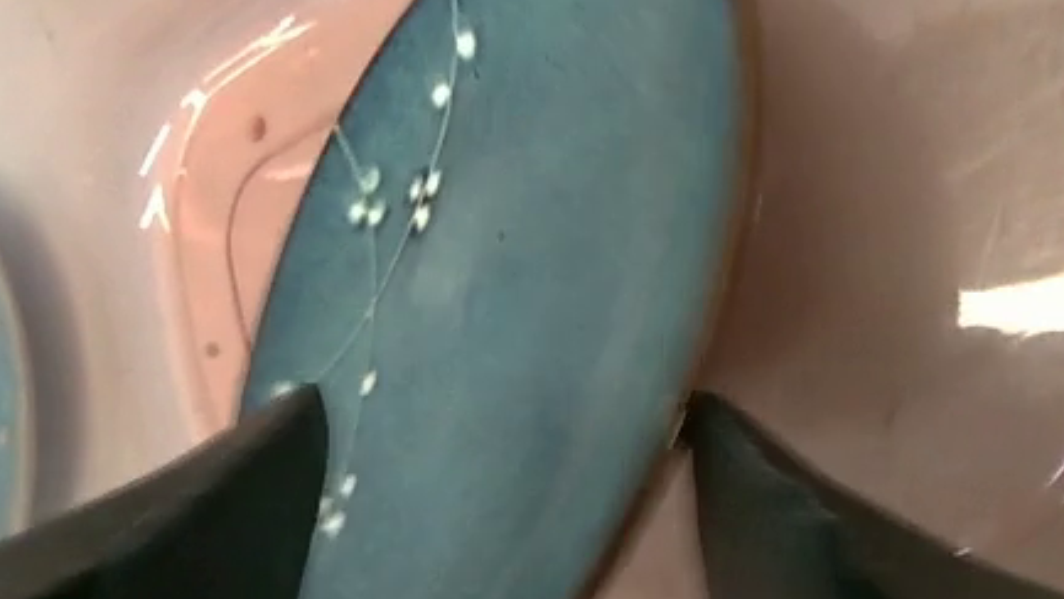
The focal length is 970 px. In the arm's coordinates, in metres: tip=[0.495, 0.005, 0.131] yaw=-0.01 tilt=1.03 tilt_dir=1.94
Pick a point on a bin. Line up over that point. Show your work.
Bin: pixel (989, 72)
Where the gripper would land: (755, 386)
Offset right in the image ≈ 0.056 m
Offset up in the image ≈ 0.072 m
Image right, in the arm's axes = (cos(yaw), sin(yaw)) = (cos(-0.01), sin(-0.01)) = (1.000, -0.010)
Image up, in the arm's axes = (-sin(yaw), cos(yaw)) = (0.010, 1.000)
Move = offset right * image right + offset up * image up = 0.056 * (1.000, -0.010) + 0.072 * (0.010, 1.000) = (0.057, 0.071) m
Goal = tip + move = (0.495, 0.005) + (0.057, 0.071) = (0.552, 0.076) m
Distance to move = sqrt(0.057^2 + 0.071^2) = 0.091 m
Lined up before the move (within 0.02 m)? 0.091 >= 0.02, so no
